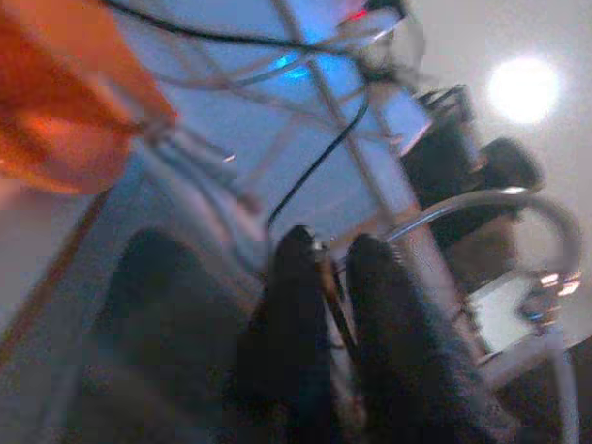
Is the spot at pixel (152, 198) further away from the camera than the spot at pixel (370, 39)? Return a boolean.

False

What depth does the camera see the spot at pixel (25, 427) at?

128 mm.

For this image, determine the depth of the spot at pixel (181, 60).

406 mm.

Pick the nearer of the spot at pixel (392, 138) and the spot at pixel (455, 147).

The spot at pixel (392, 138).

